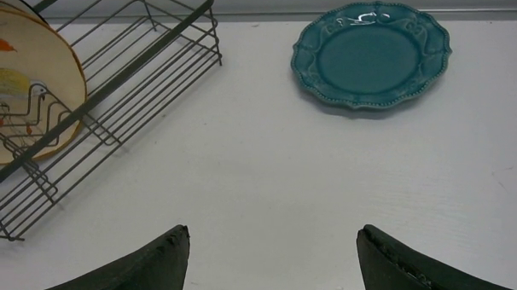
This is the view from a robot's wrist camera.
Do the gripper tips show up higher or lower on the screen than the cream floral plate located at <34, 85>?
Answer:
The gripper tips are lower in the photo.
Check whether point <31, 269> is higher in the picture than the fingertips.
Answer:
No.
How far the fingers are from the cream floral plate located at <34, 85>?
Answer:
Close to 446 mm.
